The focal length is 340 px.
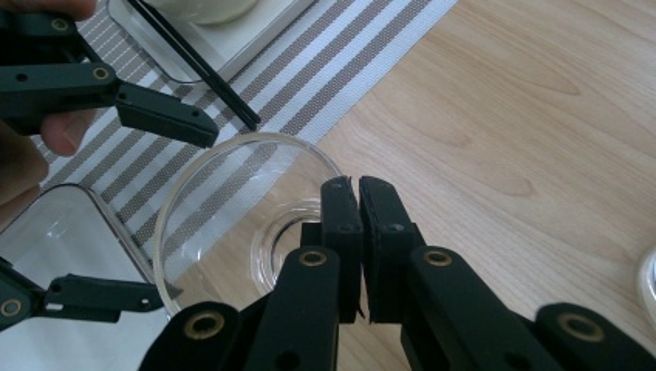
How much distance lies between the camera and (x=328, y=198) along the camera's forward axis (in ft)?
0.302

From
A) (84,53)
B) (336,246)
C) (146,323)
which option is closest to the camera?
(336,246)

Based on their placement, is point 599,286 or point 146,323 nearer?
point 599,286

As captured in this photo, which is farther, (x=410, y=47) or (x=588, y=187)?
(x=410, y=47)

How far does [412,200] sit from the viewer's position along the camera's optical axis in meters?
0.188

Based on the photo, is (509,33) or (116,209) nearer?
(509,33)

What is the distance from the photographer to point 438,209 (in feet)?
0.600

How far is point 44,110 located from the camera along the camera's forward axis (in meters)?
0.123

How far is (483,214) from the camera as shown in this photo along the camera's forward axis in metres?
0.177

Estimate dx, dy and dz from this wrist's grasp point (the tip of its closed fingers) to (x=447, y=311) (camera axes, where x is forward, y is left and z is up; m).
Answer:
(-0.057, -0.011, -0.014)

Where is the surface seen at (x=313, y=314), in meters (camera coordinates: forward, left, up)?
(0.054, 0.002, -0.021)

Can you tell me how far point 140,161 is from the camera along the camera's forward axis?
9.36 inches

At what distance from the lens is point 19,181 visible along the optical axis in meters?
0.140

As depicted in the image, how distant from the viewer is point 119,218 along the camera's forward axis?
22.6cm

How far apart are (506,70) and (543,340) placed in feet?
0.615

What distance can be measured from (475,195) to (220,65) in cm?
19.3

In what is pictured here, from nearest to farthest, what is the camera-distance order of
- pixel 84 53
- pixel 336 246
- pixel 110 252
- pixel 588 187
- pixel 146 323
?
1. pixel 336 246
2. pixel 84 53
3. pixel 588 187
4. pixel 146 323
5. pixel 110 252

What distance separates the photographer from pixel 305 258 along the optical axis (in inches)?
2.76

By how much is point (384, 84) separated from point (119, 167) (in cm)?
19.4

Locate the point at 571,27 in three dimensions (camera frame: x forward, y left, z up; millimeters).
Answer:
(199, -146, 95)

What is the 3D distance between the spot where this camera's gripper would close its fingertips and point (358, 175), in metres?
0.089

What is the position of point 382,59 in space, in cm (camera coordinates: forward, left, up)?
(22.0, -3.7, 8.3)

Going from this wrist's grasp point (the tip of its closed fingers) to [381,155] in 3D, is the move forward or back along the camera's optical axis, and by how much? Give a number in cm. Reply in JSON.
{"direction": "forward", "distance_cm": 8.8}

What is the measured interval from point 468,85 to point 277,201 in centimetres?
13.4

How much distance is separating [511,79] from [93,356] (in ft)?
0.966

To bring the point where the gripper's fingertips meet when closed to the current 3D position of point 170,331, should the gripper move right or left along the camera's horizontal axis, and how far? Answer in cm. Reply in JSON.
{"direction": "left", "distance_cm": 3.3}
